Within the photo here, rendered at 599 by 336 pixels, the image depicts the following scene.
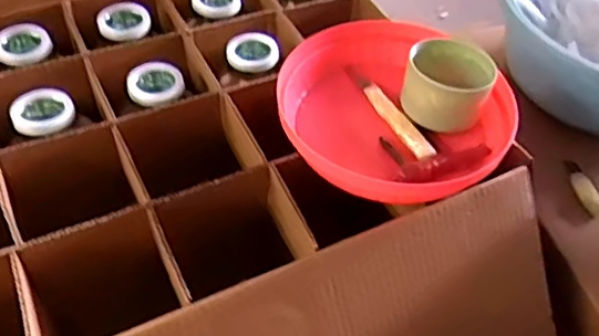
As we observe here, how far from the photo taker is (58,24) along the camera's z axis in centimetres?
80.9

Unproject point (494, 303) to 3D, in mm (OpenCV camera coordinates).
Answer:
(211, 147, 679)

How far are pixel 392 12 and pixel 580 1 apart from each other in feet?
3.91

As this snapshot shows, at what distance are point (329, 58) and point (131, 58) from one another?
0.731 feet

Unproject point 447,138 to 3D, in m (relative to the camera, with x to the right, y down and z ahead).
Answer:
(0.154, -0.031, 0.656)

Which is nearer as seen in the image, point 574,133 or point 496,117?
point 496,117

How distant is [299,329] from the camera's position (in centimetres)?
55.2

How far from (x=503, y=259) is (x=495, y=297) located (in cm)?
4.4

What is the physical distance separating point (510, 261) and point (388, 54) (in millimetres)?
270

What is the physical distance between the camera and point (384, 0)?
2.22 metres

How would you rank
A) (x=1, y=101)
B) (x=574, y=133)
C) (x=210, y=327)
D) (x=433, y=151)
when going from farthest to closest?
(x=574, y=133)
(x=1, y=101)
(x=433, y=151)
(x=210, y=327)

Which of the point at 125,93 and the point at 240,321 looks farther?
the point at 125,93

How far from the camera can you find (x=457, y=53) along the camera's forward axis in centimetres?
67.2

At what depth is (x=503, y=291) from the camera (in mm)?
677

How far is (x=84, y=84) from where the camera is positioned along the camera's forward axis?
0.72 metres

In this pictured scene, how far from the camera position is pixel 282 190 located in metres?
0.61

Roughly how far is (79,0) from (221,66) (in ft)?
0.69

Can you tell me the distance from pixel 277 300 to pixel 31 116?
32.8 centimetres

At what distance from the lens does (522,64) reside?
96.2 centimetres

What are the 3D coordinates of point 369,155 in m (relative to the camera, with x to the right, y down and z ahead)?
(0.070, -0.013, 0.634)

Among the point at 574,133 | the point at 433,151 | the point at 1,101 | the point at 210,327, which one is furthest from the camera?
the point at 574,133

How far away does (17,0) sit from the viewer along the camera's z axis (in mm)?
799

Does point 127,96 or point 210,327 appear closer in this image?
point 210,327
